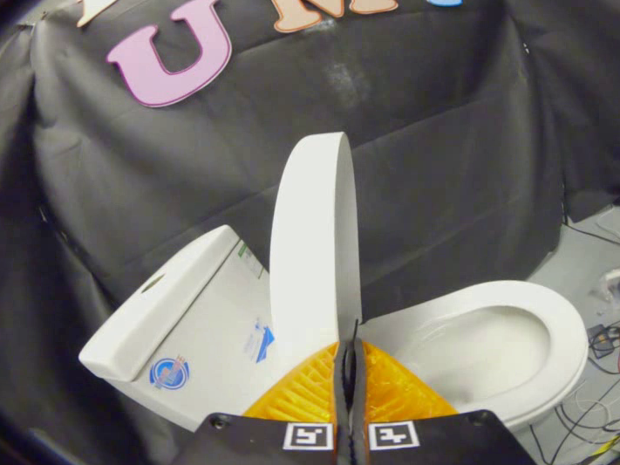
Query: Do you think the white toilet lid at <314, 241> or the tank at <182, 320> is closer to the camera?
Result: The white toilet lid.
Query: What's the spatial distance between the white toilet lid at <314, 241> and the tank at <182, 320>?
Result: 0.237 metres.
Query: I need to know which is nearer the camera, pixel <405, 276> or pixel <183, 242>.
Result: Pixel <183, 242>.
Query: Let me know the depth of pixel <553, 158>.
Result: 0.705 metres.
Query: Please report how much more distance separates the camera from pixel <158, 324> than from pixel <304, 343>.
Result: 0.125 metres.
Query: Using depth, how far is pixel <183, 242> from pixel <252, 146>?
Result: 0.298 metres.
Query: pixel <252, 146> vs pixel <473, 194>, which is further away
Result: Pixel <473, 194>.
